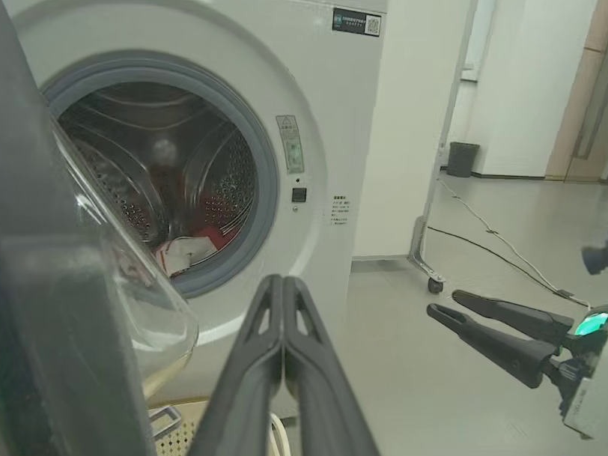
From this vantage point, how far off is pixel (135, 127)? Roughly 70.2 cm.
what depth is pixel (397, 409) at Roughly 75.4 cm.
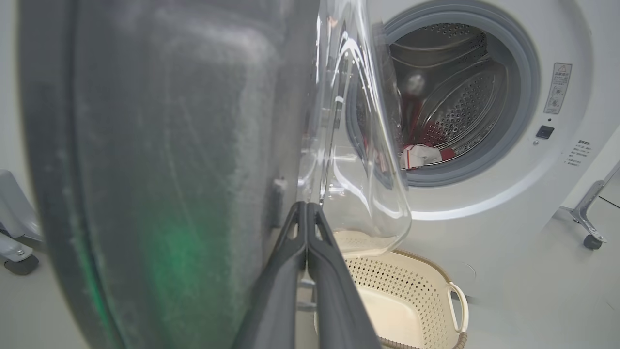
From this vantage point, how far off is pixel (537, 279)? Roughly 70.3 cm.
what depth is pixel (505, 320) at Roughly 57.6 cm.
